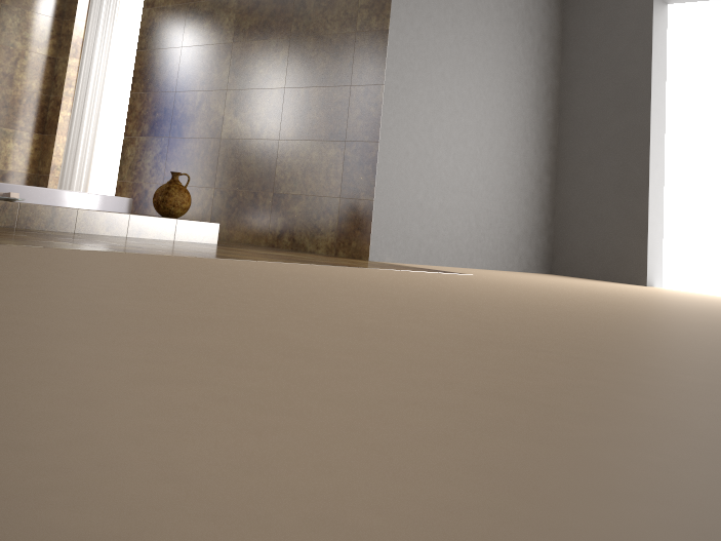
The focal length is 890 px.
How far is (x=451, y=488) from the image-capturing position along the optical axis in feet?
2.17

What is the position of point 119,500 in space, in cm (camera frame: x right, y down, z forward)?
(-14, 13, 54)

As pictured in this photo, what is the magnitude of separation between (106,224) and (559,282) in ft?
8.55

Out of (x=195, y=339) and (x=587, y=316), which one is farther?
(x=587, y=316)

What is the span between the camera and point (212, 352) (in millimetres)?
1130

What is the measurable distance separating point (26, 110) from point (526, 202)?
438cm

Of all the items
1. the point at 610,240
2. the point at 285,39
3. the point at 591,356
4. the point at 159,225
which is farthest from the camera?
the point at 610,240

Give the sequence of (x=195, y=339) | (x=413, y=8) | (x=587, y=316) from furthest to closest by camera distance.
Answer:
(x=413, y=8), (x=587, y=316), (x=195, y=339)

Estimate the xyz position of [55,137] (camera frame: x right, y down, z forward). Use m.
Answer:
(-2.70, -1.13, 7.70)

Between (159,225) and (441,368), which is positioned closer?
(441,368)

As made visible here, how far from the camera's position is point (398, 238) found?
5707 mm

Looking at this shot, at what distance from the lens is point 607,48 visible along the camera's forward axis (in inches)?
276

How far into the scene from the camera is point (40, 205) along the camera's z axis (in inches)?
173

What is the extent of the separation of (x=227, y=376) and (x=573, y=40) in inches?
267

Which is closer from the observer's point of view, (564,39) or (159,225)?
(159,225)

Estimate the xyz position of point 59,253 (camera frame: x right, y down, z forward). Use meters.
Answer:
(-0.93, -0.05, 2.76)

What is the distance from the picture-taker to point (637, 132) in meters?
6.87

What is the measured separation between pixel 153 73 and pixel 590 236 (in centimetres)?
365

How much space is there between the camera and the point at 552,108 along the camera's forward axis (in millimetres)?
7176

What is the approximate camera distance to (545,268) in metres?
7.23

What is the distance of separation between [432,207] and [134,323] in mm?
4751

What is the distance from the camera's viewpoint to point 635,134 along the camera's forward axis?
6.89 m

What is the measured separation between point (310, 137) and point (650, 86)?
2776mm
